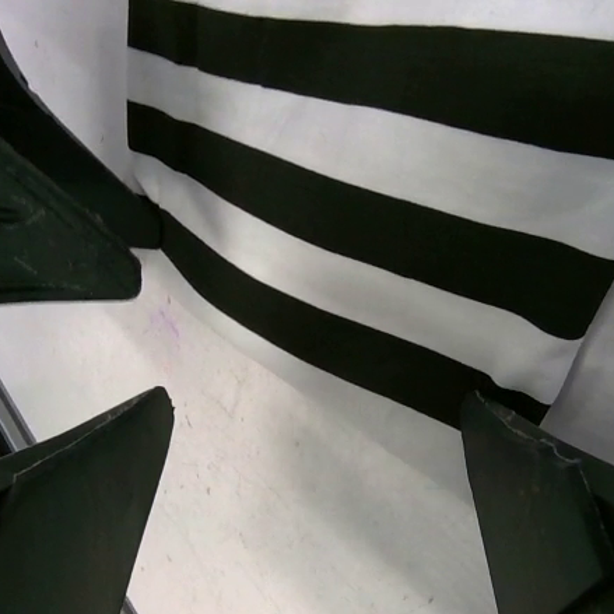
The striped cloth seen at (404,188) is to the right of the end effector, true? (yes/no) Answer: Yes.
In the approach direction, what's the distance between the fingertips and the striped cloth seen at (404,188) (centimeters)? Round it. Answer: 5
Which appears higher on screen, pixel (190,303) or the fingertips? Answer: Pixel (190,303).
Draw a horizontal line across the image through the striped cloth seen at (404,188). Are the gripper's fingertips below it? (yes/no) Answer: Yes.
